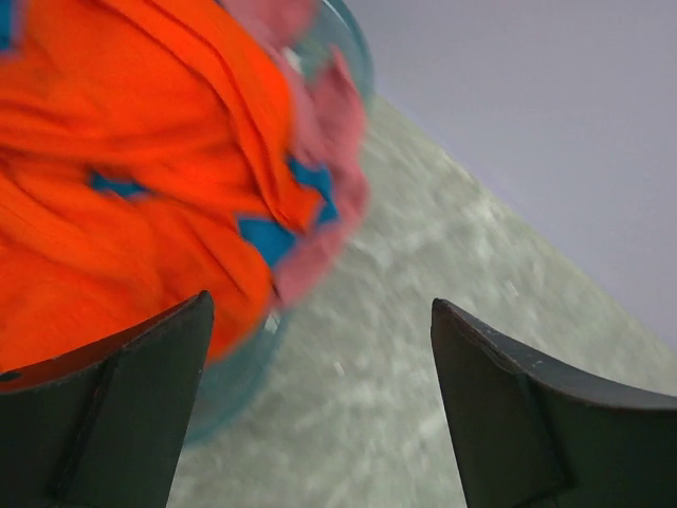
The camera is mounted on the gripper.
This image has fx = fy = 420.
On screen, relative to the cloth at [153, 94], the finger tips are lower.
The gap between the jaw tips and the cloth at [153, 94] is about 152 mm.
